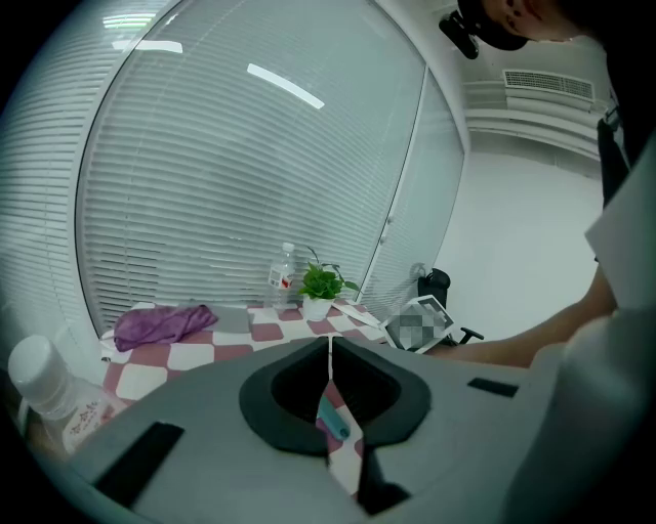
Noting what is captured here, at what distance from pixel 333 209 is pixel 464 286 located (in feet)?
5.331

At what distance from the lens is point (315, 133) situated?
40.6 centimetres

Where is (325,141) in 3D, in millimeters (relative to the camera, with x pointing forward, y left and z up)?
(434, 10, 390)

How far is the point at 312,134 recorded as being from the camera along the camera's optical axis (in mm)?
403

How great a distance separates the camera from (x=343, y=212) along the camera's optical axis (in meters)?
0.580

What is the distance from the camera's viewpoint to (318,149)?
434mm

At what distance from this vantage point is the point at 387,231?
2.484 ft

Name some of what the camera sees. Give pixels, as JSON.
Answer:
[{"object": "white-capped bottle", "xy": [55, 393]}]

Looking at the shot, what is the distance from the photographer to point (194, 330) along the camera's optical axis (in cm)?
27.3

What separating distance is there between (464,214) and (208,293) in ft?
6.963

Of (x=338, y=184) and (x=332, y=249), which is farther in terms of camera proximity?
(x=332, y=249)

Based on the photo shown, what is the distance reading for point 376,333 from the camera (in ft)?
1.724

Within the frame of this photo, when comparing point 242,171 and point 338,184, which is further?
point 338,184

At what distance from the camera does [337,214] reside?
0.569 metres

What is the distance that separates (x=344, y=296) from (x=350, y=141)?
67.4 centimetres

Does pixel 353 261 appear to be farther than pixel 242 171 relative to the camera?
Yes

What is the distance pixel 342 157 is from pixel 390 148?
0.959ft

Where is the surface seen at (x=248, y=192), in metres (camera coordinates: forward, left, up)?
(0.378, 0.220, 0.186)
